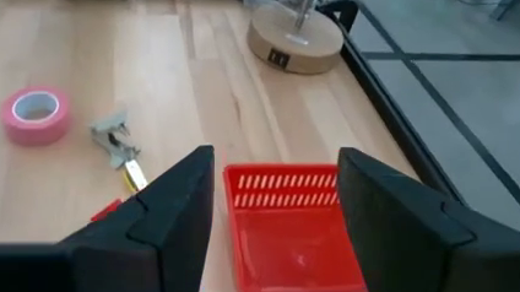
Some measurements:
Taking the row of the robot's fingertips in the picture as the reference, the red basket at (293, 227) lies below it.
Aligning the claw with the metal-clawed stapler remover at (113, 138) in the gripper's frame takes 13.9 cm left and 12.3 cm down.
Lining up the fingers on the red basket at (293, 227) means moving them 3.9 cm right and 19.2 cm down.
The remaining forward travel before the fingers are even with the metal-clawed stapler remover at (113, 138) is 26.2 cm.
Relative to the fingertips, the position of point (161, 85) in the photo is higher.
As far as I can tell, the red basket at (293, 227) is 37.6 cm from the camera.
